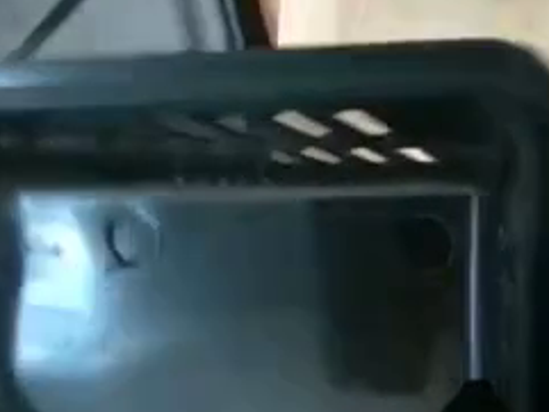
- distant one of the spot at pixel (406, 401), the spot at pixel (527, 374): the spot at pixel (406, 401)
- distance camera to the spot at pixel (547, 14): 266 millimetres
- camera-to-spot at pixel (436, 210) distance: 141 millimetres
